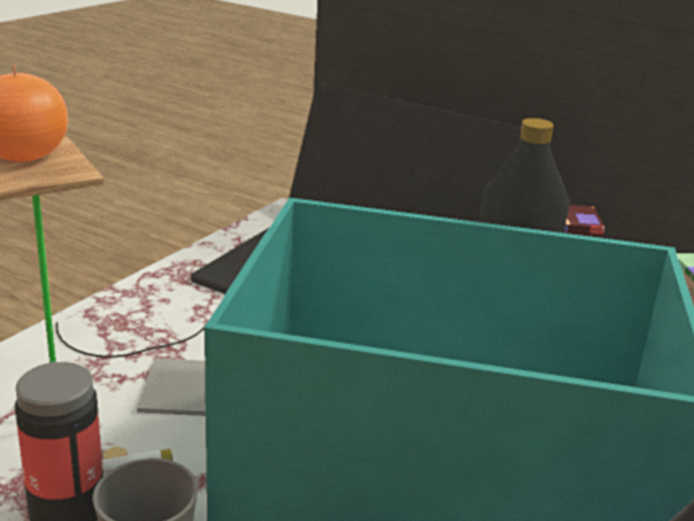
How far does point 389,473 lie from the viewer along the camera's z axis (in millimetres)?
702

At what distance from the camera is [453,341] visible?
933mm

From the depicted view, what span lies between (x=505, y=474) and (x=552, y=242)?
10.53 inches

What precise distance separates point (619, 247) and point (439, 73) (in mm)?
561

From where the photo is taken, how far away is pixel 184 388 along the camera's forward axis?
96.4 centimetres

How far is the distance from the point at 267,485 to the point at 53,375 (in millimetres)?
200

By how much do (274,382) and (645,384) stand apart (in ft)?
1.290

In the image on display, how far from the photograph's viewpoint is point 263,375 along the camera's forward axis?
0.684 m

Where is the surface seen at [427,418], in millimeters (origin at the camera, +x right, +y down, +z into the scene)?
(61, 119, 673)

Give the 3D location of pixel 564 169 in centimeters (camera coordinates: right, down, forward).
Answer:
(31.4, -13.1, 127.8)

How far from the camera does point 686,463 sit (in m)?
0.647

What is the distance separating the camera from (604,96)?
1.207 m

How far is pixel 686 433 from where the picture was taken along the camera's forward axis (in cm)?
63.6

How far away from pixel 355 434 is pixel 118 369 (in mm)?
404

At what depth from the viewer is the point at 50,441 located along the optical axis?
2.370 ft

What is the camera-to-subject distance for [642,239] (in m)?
1.253

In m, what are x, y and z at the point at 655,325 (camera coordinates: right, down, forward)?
(0.297, 0.063, 0.855)
